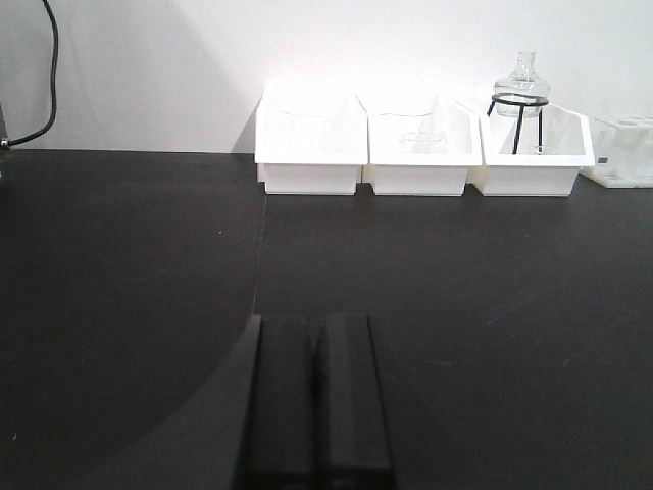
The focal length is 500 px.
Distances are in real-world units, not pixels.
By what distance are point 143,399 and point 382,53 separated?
0.671m

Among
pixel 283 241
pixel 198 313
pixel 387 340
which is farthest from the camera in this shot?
pixel 283 241

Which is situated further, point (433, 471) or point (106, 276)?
point (106, 276)

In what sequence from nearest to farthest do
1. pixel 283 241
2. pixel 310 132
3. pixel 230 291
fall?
pixel 230 291 < pixel 283 241 < pixel 310 132

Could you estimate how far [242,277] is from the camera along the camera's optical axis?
500 millimetres

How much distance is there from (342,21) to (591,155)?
42.1 cm

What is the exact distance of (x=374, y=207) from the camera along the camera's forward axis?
67.7 cm

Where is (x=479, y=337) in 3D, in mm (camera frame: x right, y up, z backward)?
(137, -95, -421)

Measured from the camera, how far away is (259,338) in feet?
0.344

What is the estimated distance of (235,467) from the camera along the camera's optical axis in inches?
2.61

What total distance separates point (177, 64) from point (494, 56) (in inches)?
20.62

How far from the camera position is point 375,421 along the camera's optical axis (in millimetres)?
80

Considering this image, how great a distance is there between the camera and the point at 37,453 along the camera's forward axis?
0.302m

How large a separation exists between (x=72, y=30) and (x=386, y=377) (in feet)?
2.857

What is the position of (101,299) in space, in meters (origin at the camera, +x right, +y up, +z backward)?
(-0.189, -0.068, -0.455)

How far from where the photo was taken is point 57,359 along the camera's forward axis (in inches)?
14.97

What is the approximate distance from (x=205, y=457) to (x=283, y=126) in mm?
739

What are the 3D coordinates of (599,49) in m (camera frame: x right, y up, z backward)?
(0.478, 0.291, -0.850)

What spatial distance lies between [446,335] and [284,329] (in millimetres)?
342

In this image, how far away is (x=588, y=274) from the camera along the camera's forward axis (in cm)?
52.7

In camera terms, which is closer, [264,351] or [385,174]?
[264,351]

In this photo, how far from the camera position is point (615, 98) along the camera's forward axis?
2.916 feet

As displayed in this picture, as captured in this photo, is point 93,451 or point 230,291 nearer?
point 93,451
